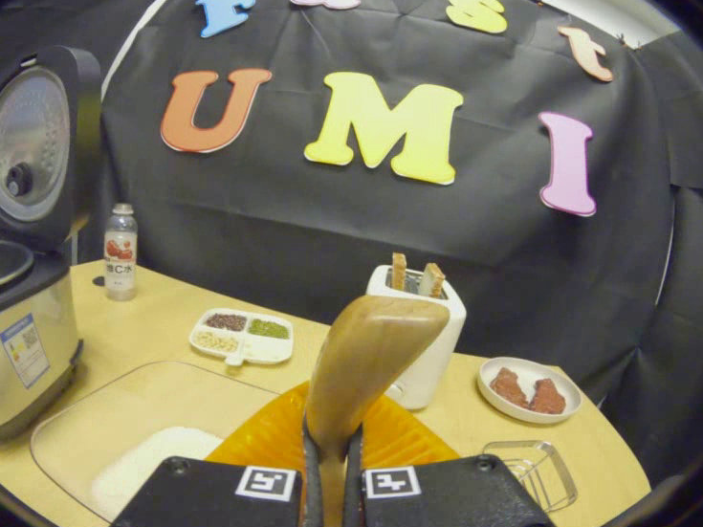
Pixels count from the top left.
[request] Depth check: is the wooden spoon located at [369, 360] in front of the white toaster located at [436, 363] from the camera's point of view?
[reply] Yes
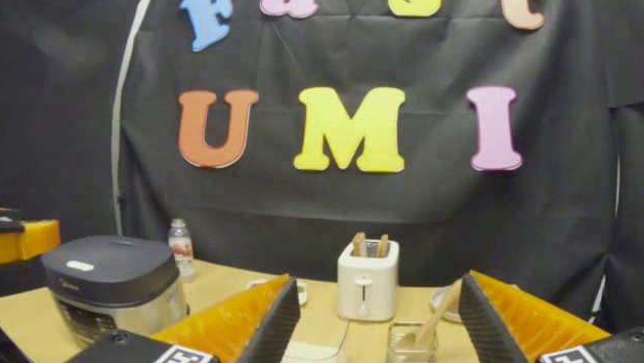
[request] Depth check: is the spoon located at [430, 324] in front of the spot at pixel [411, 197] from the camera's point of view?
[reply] Yes
